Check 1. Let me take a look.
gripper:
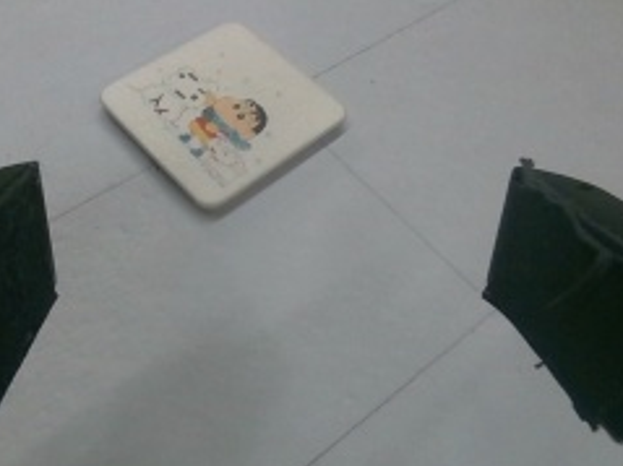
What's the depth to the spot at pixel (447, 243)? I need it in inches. 6 inches
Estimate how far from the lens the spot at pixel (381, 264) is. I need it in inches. 6 inches
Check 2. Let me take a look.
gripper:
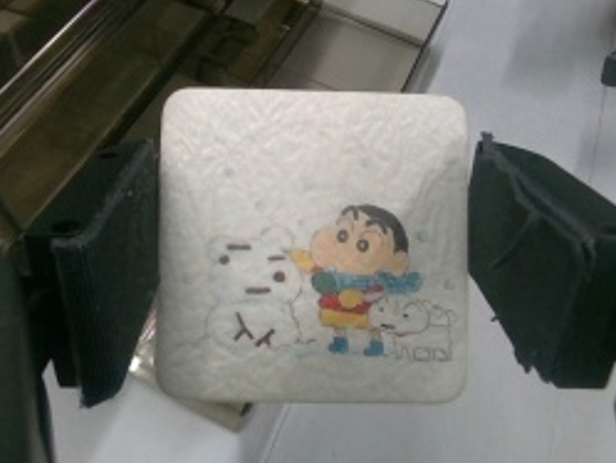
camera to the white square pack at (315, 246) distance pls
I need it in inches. 4 inches
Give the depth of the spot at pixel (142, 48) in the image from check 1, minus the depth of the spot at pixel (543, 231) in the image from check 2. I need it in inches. 4 inches
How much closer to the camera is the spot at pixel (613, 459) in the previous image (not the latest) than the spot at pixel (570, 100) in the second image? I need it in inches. 6 inches
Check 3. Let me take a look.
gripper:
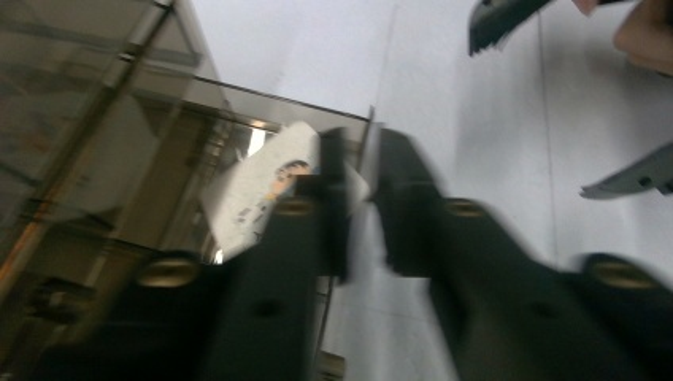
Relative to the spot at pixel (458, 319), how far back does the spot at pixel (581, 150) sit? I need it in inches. 5 inches
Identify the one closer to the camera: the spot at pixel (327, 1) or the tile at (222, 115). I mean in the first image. the tile at (222, 115)
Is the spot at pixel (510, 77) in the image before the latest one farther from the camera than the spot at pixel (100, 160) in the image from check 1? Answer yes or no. yes
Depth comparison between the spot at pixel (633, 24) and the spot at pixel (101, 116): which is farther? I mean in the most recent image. the spot at pixel (633, 24)
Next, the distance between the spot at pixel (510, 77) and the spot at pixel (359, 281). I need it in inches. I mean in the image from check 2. 10 inches
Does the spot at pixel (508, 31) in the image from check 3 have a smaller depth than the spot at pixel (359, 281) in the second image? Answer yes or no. no
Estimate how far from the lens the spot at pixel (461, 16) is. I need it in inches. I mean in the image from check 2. 13 inches
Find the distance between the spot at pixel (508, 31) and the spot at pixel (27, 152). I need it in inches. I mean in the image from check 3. 7 inches
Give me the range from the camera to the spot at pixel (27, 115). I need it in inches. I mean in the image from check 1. 7 inches
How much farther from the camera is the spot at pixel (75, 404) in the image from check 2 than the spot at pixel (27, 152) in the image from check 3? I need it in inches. 4 inches
